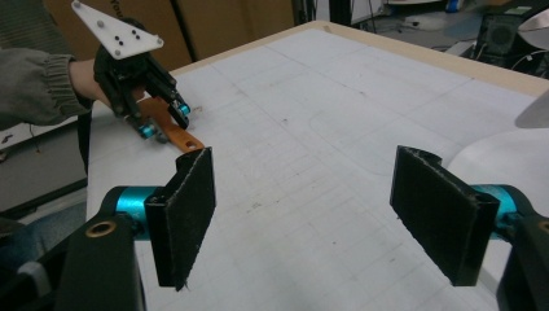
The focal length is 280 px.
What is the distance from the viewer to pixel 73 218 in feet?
1.30

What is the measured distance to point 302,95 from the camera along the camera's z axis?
0.43 m

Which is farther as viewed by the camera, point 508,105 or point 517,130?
point 508,105

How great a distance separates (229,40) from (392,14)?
67.19 inches

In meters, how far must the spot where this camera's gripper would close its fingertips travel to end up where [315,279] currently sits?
0.13

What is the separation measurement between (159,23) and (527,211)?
2.03 m

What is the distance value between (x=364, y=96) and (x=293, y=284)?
0.914 feet

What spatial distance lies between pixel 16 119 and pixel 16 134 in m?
2.06

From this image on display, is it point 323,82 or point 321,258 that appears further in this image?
point 323,82

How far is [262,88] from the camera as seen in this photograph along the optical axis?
46.4 centimetres

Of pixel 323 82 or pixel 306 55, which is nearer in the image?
pixel 323 82

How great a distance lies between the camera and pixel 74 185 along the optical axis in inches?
55.77

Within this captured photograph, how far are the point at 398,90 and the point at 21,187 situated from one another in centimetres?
192.3

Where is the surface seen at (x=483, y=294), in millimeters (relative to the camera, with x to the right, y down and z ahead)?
(136, 91, 182)

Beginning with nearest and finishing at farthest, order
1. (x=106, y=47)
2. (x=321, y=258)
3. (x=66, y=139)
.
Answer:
(x=321, y=258), (x=106, y=47), (x=66, y=139)

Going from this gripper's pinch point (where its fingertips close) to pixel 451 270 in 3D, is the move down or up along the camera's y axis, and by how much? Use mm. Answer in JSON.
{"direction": "down", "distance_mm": 24}

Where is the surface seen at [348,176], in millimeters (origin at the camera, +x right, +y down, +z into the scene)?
(74, 22, 281)

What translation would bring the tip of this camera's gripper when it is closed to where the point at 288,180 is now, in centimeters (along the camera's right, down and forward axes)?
(0.5, 2.0, 18.0)

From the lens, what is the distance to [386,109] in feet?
1.18

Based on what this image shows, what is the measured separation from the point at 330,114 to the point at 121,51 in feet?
0.87

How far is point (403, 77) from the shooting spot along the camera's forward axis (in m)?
0.42

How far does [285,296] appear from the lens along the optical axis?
20.4 centimetres

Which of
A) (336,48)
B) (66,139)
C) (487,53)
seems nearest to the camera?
(336,48)

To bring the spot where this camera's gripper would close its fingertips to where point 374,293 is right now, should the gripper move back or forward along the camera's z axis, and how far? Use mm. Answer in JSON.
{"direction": "forward", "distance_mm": 82}

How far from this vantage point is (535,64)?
134.2cm

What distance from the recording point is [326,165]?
30.0cm

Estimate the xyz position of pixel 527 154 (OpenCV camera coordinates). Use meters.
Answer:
(0.225, 0.000, 0.249)
